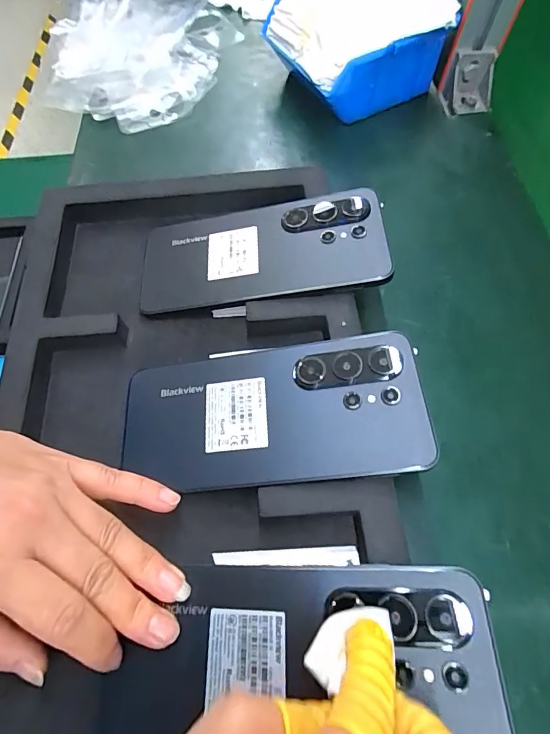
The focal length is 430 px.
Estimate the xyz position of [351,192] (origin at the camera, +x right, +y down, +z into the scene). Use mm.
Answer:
(52, -121, 292)

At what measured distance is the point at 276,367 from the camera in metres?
0.250

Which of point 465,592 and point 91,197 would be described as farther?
point 91,197

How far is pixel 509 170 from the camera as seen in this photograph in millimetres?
357

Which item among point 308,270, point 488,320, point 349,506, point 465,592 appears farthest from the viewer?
point 488,320

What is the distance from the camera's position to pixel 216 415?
0.247m

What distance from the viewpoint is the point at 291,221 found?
290mm

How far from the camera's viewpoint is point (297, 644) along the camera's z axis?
0.649 ft

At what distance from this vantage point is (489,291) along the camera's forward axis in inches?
12.36

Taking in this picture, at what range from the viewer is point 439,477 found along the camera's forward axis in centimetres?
25.2

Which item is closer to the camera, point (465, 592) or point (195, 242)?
point (465, 592)

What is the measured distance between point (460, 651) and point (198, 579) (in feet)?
0.380

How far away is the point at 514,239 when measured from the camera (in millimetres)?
331

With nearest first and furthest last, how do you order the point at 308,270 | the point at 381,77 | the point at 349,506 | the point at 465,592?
the point at 465,592, the point at 349,506, the point at 308,270, the point at 381,77

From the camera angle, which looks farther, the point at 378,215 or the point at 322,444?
the point at 378,215

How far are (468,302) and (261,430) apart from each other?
0.181 m

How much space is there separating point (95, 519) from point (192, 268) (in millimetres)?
170

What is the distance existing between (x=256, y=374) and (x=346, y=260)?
3.70 inches

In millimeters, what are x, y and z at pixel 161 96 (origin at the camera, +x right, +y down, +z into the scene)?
(-115, -273, 408)

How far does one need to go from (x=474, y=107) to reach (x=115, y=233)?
1.132 ft

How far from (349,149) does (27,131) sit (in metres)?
1.739

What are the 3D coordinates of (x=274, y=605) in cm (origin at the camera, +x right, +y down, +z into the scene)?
(-0.1, 10.7, 20.6)

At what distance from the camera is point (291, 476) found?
0.226 metres
